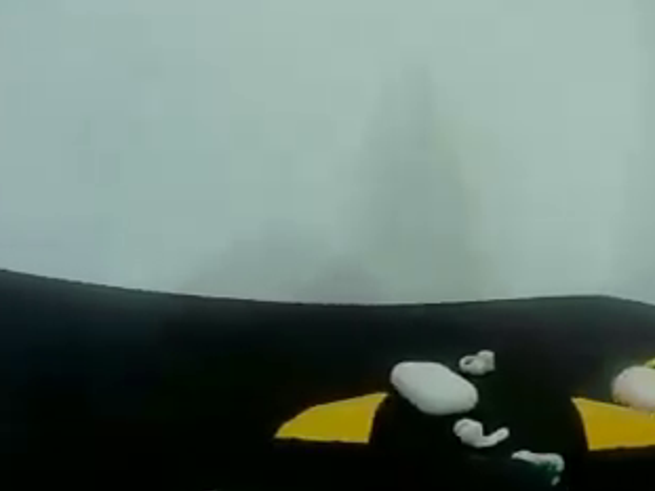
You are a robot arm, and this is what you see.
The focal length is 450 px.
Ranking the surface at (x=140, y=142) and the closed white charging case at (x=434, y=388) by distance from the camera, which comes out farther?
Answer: surface at (x=140, y=142)
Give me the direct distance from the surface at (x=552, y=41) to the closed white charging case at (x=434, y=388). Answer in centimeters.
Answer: 61.8
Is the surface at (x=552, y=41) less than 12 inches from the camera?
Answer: no
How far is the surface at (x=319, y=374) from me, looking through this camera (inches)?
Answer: 12.3
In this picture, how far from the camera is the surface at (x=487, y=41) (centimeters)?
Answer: 56.0
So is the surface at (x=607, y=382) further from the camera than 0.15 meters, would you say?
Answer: yes
